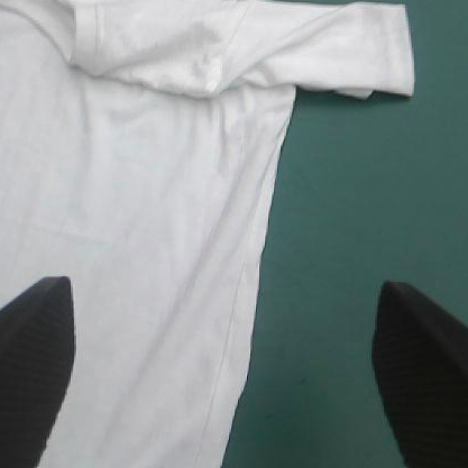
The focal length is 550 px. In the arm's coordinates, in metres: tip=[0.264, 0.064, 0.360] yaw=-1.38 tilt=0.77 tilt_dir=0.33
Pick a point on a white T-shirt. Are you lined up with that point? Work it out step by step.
White T-shirt: at (85, 187)
Where the gripper would land if lowered straight down: (267, 377)
Gap right in the image ≈ -0.142 m
Gap up in the image ≈ 0.137 m
Image right, in the arm's axes = (cos(yaw), sin(yaw)) = (cos(-1.38), sin(-1.38)) = (0.190, -0.982)
Image up, in the arm's axes = (-sin(yaw), cos(yaw)) = (0.982, 0.190)
Move = gap right · image right + gap up · image up = -0.142 · (0.190, -0.982) + 0.137 · (0.982, 0.190) = (0.108, 0.165) m
New position = tip + move = (0.264, 0.064) + (0.108, 0.165) = (0.372, 0.229) m
Length of the move = √(0.108² + 0.165²) = 0.197 m
Lined up (within 0.02 m)? 0.197 ≥ 0.02, so no
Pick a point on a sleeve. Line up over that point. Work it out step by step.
Sleeve: at (354, 42)
Where the gripper would land if lowered straight down: (267, 377)
Gap right in the image ≈ 0.076 m
Gap up in the image ≈ 0.267 m
Image right, in the arm's axes = (cos(yaw), sin(yaw)) = (cos(-1.38), sin(-1.38)) = (0.190, -0.982)
Image up, in the arm's axes = (-sin(yaw), cos(yaw)) = (0.982, 0.190)
Move = gap right · image right + gap up · image up = 0.076 · (0.190, -0.982) + 0.267 · (0.982, 0.190) = (0.277, -0.024) m
New position = tip + move = (0.264, 0.064) + (0.277, -0.024) = (0.541, 0.040) m
Length of the move = √(0.277² + (-0.024)²) = 0.278 m
Lined up before the move (within 0.02 m)? 0.278 ≥ 0.02, so no
